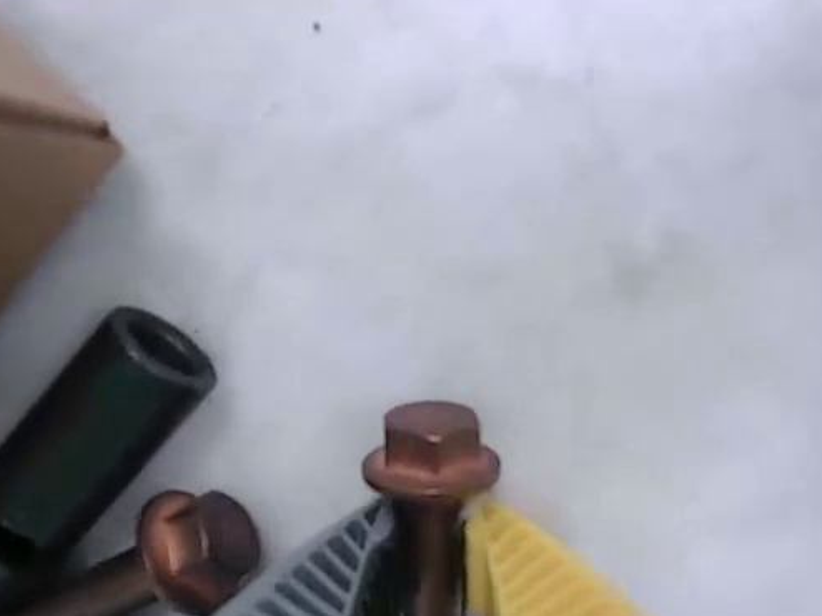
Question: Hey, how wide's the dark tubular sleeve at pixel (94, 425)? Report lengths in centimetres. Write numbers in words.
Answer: Two centimetres

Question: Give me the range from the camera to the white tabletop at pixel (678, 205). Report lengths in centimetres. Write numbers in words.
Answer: Twelve centimetres

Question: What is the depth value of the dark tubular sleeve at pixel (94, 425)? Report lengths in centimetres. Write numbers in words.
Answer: Twelve centimetres

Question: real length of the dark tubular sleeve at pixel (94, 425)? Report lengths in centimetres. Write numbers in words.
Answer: Four centimetres

